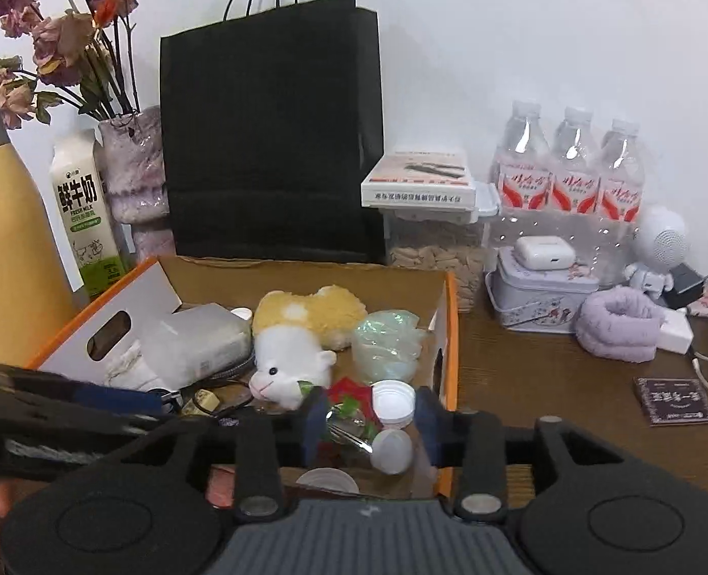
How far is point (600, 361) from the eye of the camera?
30.8cm

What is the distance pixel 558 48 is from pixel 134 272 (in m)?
0.53

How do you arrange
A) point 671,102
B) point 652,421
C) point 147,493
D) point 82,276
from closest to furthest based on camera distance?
point 147,493, point 652,421, point 671,102, point 82,276

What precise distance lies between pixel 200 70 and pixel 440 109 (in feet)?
0.90

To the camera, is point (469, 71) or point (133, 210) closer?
point (469, 71)

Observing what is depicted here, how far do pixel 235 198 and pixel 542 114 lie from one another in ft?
1.18

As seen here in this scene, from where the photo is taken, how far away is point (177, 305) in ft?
1.35

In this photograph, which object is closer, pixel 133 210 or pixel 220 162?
pixel 220 162

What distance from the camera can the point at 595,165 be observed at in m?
0.35

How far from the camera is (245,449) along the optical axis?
2.93 inches

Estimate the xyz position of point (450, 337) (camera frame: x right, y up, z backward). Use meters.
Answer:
(0.064, -0.033, -0.246)

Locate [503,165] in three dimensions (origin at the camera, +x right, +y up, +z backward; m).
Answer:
(0.161, 0.135, -0.378)

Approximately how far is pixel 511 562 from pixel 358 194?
34.3 cm

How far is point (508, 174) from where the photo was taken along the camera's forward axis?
0.38 metres

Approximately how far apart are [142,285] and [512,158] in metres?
0.43

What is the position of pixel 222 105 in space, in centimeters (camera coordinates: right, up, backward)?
(-14.0, 19.3, -35.2)

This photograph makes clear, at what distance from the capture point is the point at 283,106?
33.5 cm

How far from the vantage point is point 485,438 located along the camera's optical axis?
7.7cm

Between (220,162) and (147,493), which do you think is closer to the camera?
(147,493)

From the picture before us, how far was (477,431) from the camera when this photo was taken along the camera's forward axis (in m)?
0.08

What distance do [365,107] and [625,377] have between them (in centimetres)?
35.8

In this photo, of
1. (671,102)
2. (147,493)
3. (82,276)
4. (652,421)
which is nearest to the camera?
(147,493)

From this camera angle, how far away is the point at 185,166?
0.40m
